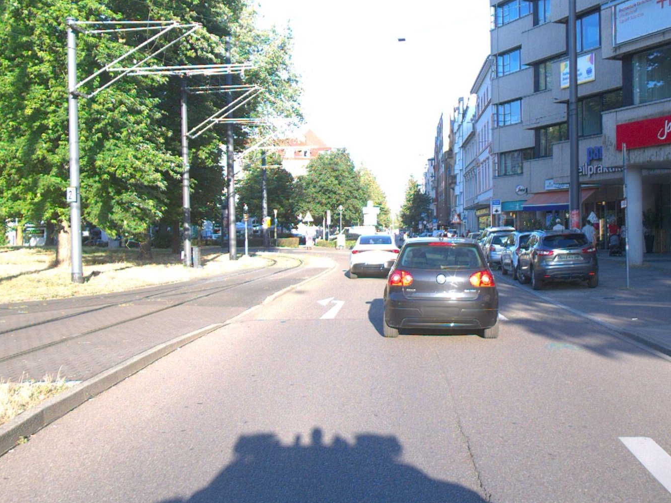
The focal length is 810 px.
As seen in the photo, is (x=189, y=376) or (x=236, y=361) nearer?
(x=189, y=376)

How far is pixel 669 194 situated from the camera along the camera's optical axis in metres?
41.7

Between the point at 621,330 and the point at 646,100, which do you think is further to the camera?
the point at 646,100

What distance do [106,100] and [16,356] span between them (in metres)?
16.0

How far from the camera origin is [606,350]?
35.2 ft

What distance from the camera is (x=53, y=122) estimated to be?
2499cm

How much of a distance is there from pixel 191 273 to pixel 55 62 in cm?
817

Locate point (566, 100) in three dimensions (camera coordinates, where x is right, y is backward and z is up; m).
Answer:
(11.50, -39.70, 7.16)

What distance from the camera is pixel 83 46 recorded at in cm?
2495

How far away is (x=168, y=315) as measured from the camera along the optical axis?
1559 cm

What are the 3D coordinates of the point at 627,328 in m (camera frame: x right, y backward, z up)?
(4.76, -13.03, -1.20)

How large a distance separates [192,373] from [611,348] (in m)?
5.62

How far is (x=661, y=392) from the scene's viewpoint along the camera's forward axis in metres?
7.84

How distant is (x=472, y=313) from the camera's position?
1116cm

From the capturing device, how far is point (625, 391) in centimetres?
793

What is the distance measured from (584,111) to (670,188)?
20.5 ft

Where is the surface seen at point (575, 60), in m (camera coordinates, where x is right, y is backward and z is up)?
(10.55, -35.04, 8.01)

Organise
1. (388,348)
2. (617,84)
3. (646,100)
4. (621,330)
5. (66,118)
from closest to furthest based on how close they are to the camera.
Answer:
(388,348) < (621,330) < (66,118) < (646,100) < (617,84)

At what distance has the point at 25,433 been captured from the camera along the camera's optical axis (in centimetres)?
622

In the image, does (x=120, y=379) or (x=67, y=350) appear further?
(x=67, y=350)

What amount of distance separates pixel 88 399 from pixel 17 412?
103 centimetres

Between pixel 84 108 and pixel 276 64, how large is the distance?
38628mm

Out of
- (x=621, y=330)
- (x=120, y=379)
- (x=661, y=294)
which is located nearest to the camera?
(x=120, y=379)
